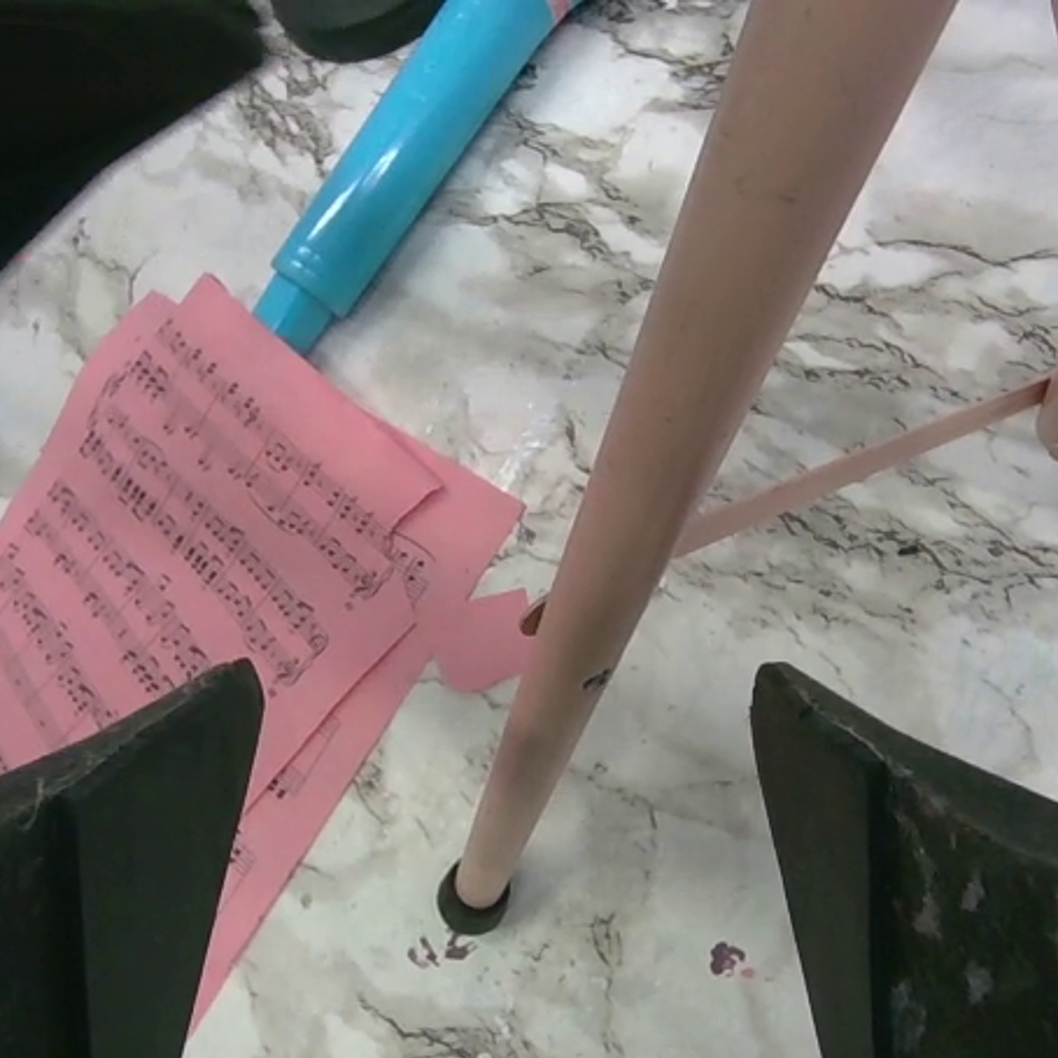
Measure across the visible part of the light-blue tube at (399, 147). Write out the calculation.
Physical size ≈ 3.1 cm
Edge pixels: (366, 122), (441, 178)
Apparent size = √((441 − 366)² + (178 − 122)²) = 94 px
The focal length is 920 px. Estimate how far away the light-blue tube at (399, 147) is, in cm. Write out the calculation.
Distance from the camera = focal length × physical size / apparent size = 920 × 3.1 / 94 = 30.3 cm
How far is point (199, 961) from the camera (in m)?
0.125
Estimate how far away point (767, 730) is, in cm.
14.1
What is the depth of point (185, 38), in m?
0.100
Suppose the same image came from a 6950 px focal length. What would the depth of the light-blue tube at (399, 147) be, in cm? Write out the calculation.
Distance from the camera = focal length × physical size / apparent size = 6950 × 3.1 / 94 = 229.2 cm
